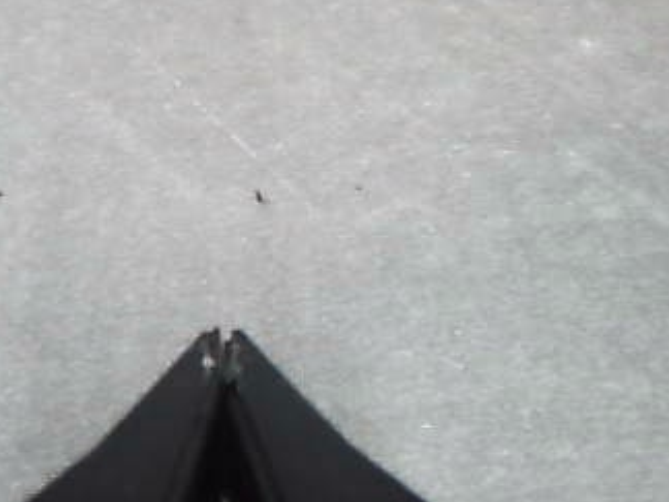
Measure the straight-line distance from the spot at [407, 356] to the spot at [517, 65]. Measure in cm. Use a full sentence. -> The distance of the spot at [407, 356] from the spot at [517, 65] is about 12.5cm.
How distant is the spot at [60, 1] from the spot at [347, 255]? Measure in cm. Use a full sentence. -> Taking depth into account, the spot at [347, 255] and the spot at [60, 1] are 14.4cm apart.
For the spot at [407, 356] and the spot at [281, 395], which is farther from the camera? Use a full sentence. -> Of the two, the spot at [407, 356] and the spot at [281, 395], the farther is the spot at [407, 356].
depth of the spot at [347, 255]
Measure in cm. Tell me briefly. -> From the lens, the spot at [347, 255] is about 24.5cm away.
Estimate the distance from the camera to the spot at [108, 203]. Measure in cm. Tell me briefly. -> From the lens, the spot at [108, 203] is about 24.8cm away.
distance from camera to the spot at [27, 366]? Measure in cm. Use a full sentence. -> The distance between the lens and the spot at [27, 366] is 21.1cm.
